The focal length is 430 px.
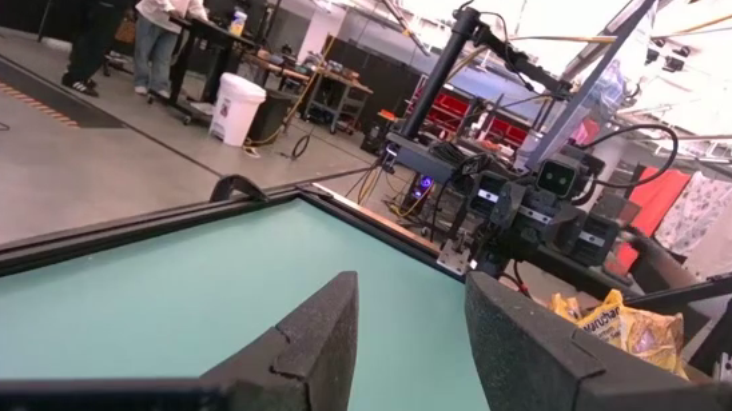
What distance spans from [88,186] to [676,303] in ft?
8.68

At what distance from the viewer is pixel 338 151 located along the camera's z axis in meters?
5.21

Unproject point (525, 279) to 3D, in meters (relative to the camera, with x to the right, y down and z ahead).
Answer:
(0.347, 0.161, 0.930)

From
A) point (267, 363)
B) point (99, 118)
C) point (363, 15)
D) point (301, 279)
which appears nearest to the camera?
point (267, 363)

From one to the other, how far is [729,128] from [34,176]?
525.1 centimetres

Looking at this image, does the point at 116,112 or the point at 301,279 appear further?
the point at 116,112

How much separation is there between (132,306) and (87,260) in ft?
0.23

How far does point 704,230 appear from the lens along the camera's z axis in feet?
10.05

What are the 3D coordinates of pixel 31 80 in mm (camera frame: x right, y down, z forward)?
(-2747, -1024, 3590)

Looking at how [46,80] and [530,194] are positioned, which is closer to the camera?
[530,194]

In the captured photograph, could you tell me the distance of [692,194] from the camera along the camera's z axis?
3.35 m

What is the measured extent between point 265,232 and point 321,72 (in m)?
4.65

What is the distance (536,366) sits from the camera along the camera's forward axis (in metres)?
0.07

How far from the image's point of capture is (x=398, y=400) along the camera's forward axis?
0.39m

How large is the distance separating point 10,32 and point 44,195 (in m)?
3.61

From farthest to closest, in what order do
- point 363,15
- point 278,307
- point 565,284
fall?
1. point 363,15
2. point 565,284
3. point 278,307

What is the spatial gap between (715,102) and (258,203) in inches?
183.91

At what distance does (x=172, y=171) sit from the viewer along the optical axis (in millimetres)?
3025

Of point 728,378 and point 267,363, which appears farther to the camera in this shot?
point 728,378

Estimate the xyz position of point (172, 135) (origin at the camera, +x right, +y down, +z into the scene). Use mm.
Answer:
(-1672, -606, 3783)

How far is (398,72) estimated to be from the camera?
16.859 ft

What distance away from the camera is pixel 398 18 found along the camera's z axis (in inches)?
191.51

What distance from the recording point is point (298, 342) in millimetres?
69
